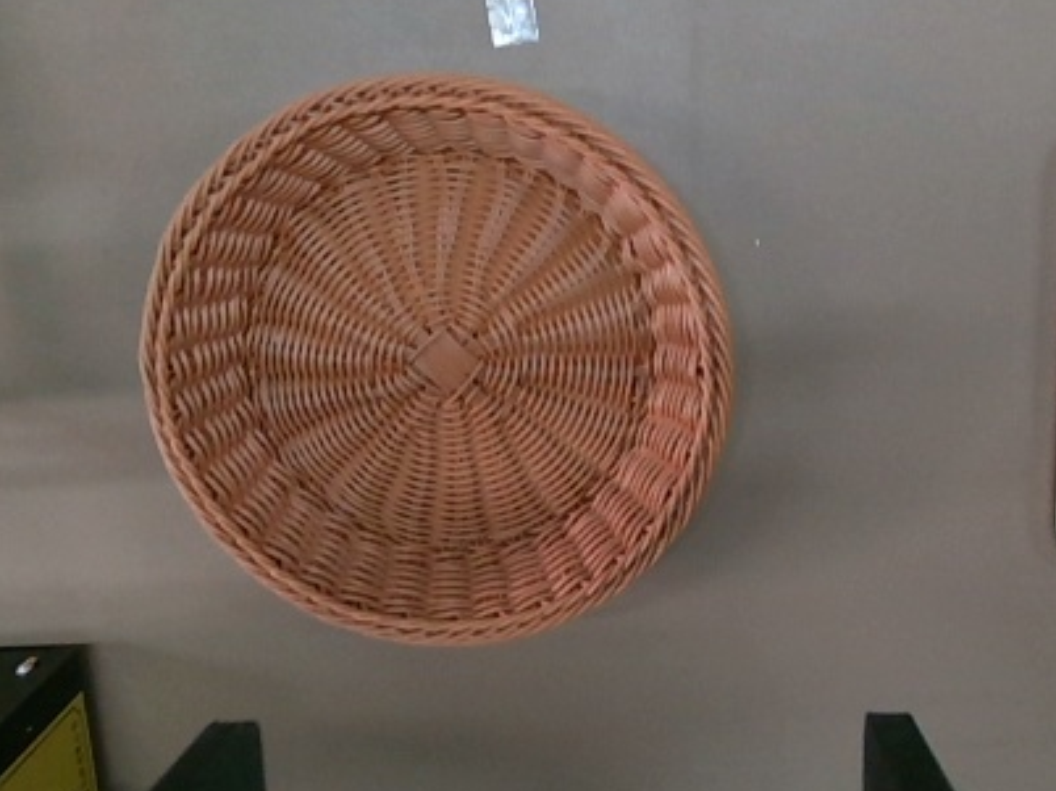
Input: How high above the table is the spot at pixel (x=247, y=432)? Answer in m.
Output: 0.023m
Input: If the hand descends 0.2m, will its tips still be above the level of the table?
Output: Yes
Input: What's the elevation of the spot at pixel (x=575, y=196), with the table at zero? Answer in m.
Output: 0.015m
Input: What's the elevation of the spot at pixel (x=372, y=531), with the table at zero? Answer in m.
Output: 0.015m
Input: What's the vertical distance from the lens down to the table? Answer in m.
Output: 0.557m
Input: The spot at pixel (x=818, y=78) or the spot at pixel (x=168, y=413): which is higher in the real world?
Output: The spot at pixel (x=168, y=413)
